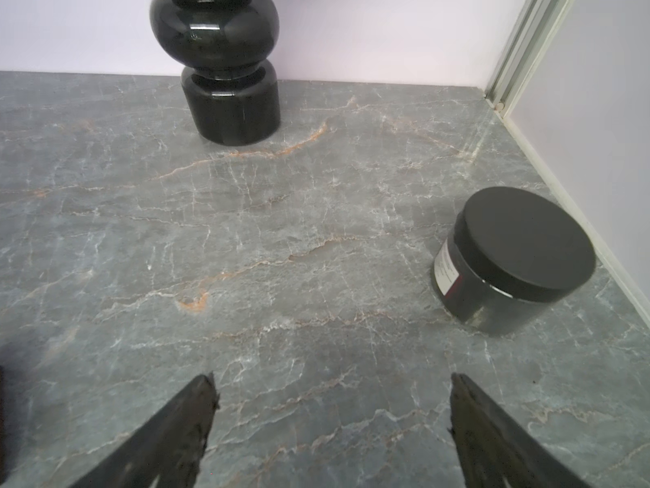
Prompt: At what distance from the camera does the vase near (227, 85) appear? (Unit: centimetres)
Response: 24.3

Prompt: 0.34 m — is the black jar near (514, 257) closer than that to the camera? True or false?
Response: true

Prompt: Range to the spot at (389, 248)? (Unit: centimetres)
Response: 21.5

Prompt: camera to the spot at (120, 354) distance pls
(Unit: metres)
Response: 0.168

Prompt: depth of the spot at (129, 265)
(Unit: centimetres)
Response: 20.3

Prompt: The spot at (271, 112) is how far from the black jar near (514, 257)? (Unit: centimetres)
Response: 24.0

